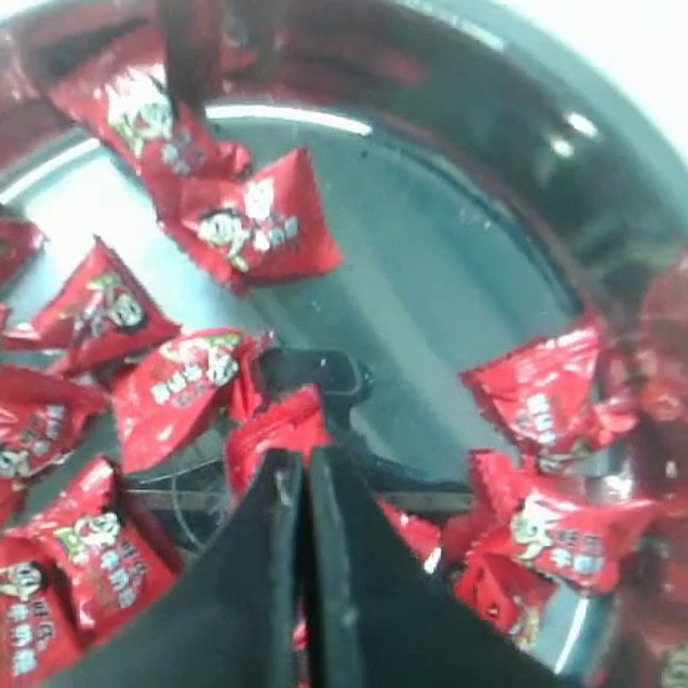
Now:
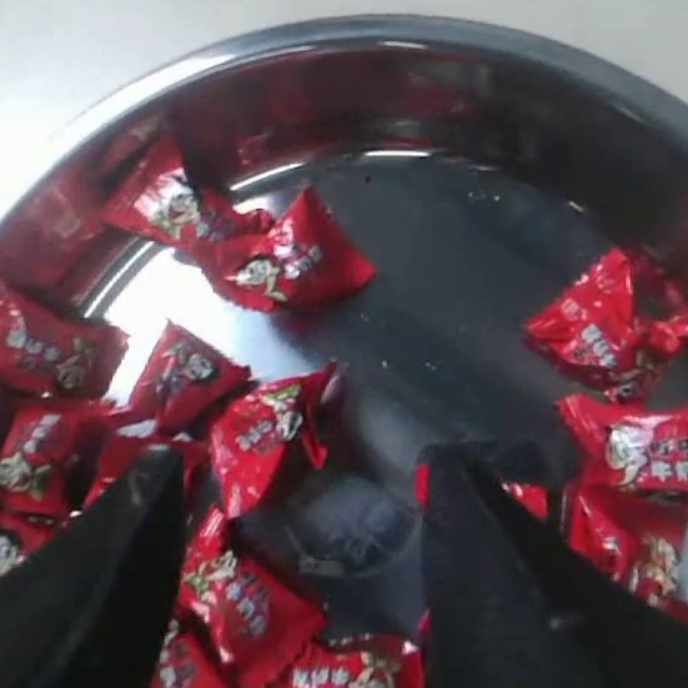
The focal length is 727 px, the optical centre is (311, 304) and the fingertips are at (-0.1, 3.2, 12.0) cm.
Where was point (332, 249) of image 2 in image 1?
[308, 227]
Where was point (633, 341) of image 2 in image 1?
[578, 429]
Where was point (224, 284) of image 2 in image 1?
[180, 229]
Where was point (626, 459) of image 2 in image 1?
[532, 537]
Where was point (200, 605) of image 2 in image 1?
[70, 567]
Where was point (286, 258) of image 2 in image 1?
[259, 223]
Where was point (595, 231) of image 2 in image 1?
[568, 295]
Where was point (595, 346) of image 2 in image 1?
[538, 419]
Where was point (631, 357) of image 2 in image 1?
[569, 443]
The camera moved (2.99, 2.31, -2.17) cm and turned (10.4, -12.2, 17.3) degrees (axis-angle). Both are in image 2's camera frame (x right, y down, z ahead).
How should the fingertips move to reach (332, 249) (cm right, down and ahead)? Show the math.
Match in image 1: (308, 227)
Lens distortion: small
With the camera's turn undone = (308, 227) rotated by (-10.4, 12.2, -17.3) degrees = (460, 338)
Disparity in x = 460 - 332 = 128 px
Pixels from centre = 460 - 311 = 149 px
Depth = (focal length · move right - pixels from centre · move ahead) / disparity = (727 · 2.99 - 149 · (-2.17)) / 128 = (2173.73 - (-323.33)) / 128 = 2497.06 / 128 = 19.5 cm
Right of the camera = (x - centre x) · depth / focal length = (332 - 311) · 19.5 / 727 = 0.6 cm
Down from the camera = (y - centre y) · depth / focal length = (249 - 304) · 19.5 / 727 = -1.5 cm
From the fingertips = (right, down, depth) - fingertips = (0.6, -1.5, 19.5) - (-0.1, 3.2, 12.0) = (0.7, -4.7, 7.5) cm
Would closing now pinch that exact spot? no
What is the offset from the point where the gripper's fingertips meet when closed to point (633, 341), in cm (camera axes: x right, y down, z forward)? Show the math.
Match in image 1: (578, 429)
Lens distortion: small
With the camera's turn undone = (578, 429) rotated by (-10.4, 12.2, -17.3) degrees = (839, 466)
Disparity in x = 839 - 633 = 206 px
Pixels from centre = 839 - 311 = 528 px
Depth = (focal length · move right - pixels from centre · move ahead) / disparity = (727 · 2.99 - 528 · (-2.17)) / 206 = (2173.73 - (-1145.76)) / 206 = 3319.49 / 206 = 16.1 cm
Right of the camera = (x - centre x) · depth / focal length = (633 - 311) · 16.1 / 727 = 7.1 cm
Down from the camera = (y - centre y) · depth / focal length = (341 - 304) · 16.1 / 727 = 0.8 cm
From the fingertips = (right, down, depth) - fingertips = (7.1, 0.8, 16.1) - (-0.1, 3.2, 12.0) = (7.2, -2.4, 4.1) cm
Would closing now pinch that exact spot? no
